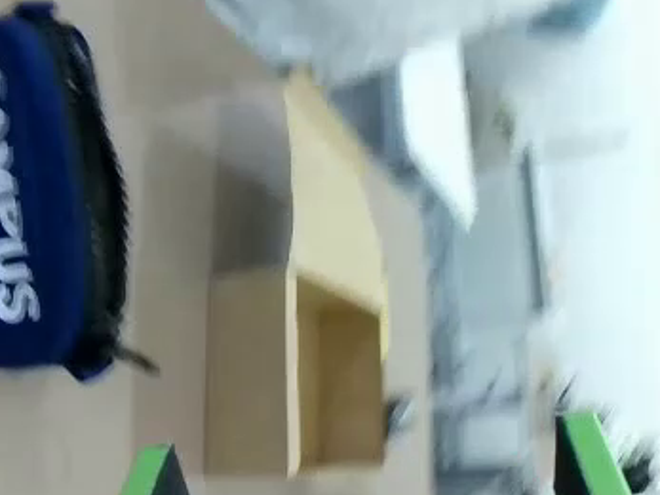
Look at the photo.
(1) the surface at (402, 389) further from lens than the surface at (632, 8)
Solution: No
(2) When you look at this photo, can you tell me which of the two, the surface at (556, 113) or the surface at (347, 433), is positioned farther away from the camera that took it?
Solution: The surface at (556, 113)
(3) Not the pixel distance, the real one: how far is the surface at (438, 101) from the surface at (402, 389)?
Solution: Around 30.0 inches
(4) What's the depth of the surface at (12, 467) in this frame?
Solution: Around 15.6 inches
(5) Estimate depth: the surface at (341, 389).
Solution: Around 31.8 inches
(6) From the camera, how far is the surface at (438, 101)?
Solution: Around 62.5 inches
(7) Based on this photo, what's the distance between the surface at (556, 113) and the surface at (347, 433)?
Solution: Around 163.2 inches
